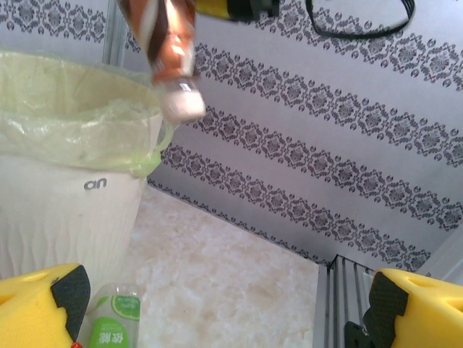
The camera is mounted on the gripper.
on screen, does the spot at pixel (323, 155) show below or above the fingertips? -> Above.
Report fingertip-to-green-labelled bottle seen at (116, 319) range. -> ~12.8 inches.
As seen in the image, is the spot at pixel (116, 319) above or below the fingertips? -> Below.
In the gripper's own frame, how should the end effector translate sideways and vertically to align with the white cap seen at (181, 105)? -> 1.4 inches to the left, 1.1 inches up.
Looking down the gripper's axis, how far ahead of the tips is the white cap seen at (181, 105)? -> ~5.4 inches.
